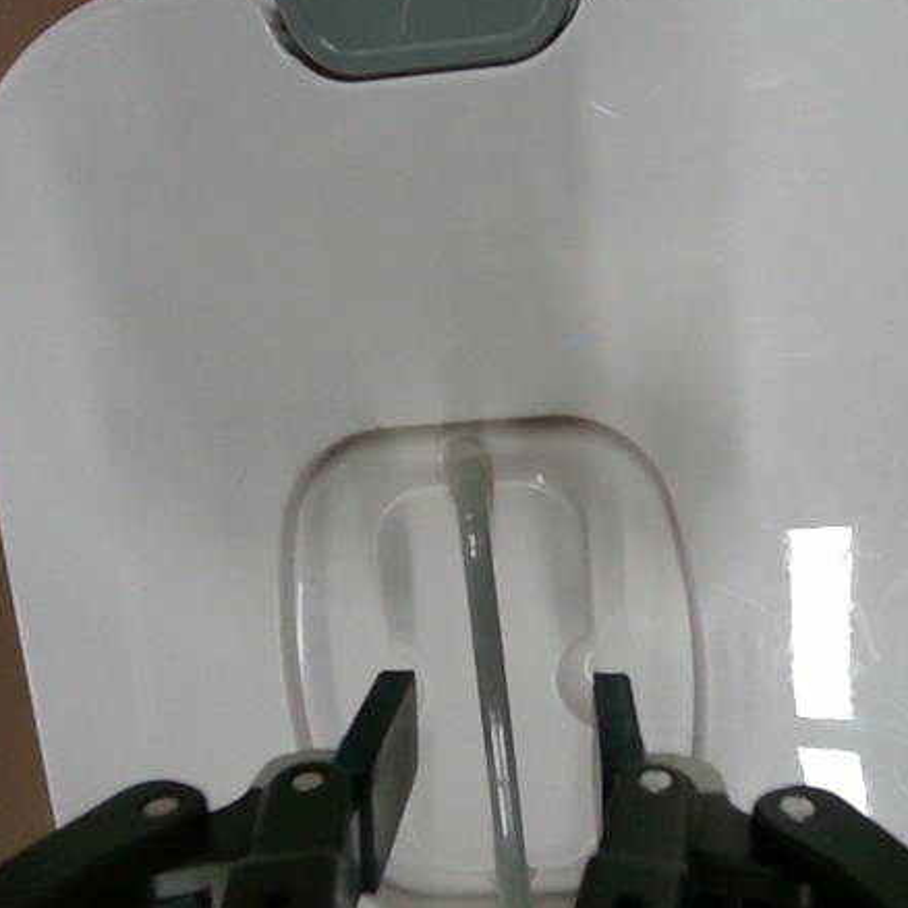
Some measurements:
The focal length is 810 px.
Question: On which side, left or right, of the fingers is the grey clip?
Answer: My answer: left.

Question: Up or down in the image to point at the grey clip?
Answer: The answer is up.

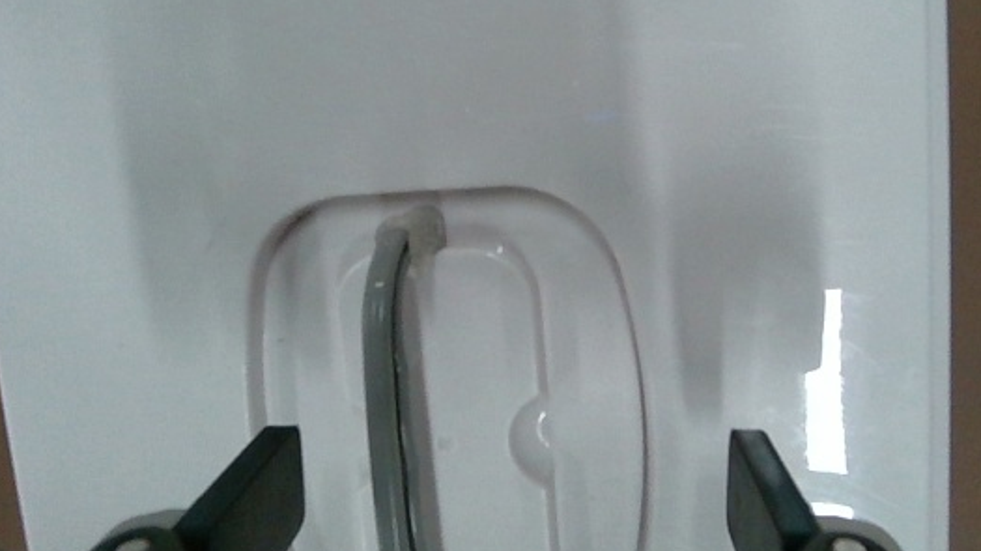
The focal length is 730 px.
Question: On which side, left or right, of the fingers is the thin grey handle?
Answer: My answer: left.

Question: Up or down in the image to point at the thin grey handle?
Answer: The answer is up.

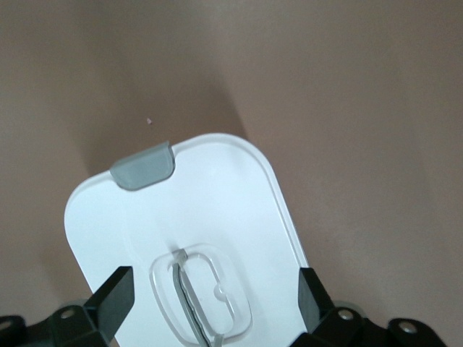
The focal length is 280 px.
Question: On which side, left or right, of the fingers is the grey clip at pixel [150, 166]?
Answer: My answer: left.

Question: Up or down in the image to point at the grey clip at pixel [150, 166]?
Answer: The answer is up.

